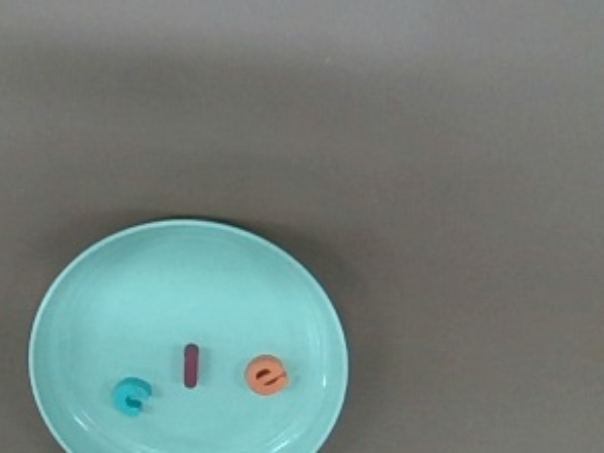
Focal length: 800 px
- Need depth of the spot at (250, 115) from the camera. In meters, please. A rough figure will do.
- Close to 0.47m.
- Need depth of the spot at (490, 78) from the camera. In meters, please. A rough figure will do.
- Close to 0.47m.
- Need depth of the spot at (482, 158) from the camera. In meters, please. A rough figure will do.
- Close to 0.48m.
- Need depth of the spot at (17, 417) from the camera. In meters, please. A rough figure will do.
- Close to 0.52m.
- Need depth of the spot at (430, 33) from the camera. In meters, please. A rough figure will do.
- Close to 0.46m.
